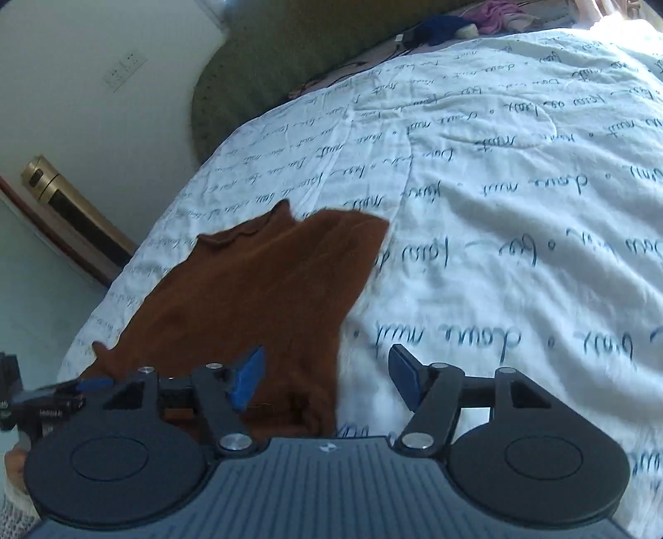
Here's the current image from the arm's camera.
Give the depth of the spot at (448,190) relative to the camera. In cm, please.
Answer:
23.3
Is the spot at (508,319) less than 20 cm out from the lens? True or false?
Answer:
true
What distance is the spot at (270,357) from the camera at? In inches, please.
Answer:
8.7
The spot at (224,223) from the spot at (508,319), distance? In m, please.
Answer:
0.402
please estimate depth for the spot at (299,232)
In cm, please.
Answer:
28.9
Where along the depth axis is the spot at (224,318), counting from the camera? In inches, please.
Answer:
11.5
